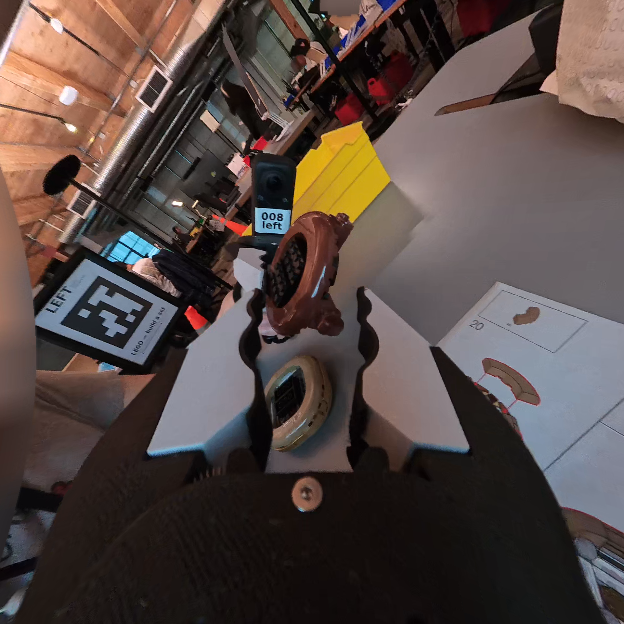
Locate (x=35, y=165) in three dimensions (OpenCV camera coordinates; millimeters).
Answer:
(-4274, -2264, 4048)

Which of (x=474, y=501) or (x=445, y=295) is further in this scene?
(x=445, y=295)

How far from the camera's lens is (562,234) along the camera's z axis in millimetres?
193

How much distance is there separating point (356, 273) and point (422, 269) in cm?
10.6

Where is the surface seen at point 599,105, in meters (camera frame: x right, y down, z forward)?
(0.217, -0.157, 0.198)

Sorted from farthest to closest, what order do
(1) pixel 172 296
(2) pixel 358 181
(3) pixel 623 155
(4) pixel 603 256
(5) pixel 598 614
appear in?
1. (1) pixel 172 296
2. (2) pixel 358 181
3. (3) pixel 623 155
4. (4) pixel 603 256
5. (5) pixel 598 614

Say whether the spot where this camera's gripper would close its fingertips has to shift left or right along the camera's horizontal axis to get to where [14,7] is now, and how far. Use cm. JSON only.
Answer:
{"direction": "left", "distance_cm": 190.1}

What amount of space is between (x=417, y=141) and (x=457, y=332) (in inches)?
15.75

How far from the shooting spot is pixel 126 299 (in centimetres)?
74.9

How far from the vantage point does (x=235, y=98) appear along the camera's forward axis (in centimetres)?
182.2

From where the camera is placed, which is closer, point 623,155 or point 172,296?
point 623,155

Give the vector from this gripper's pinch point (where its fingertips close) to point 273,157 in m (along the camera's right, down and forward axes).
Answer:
(-0.037, -0.140, 0.106)

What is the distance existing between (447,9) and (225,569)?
4439mm

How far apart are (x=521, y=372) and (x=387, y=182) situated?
375mm

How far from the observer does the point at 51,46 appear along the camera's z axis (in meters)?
3.499

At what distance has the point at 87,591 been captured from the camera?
0.039 meters

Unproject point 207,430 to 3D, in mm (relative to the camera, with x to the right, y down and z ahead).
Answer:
(-26, 30, 65)

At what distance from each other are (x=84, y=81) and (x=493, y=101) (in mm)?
6784

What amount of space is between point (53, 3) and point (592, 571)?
5852mm

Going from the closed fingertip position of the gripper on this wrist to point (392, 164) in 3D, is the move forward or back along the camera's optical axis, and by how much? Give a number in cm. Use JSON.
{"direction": "forward", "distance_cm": 31.8}

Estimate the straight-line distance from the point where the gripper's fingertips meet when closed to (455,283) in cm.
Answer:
15.7

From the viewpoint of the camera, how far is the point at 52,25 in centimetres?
307.5

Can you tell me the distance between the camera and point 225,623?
1.45 inches

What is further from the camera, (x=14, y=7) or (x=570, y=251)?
(x=14, y=7)

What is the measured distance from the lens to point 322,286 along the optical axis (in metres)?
0.132

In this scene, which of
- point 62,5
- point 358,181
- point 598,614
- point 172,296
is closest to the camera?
point 598,614

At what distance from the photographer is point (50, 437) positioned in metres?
0.326
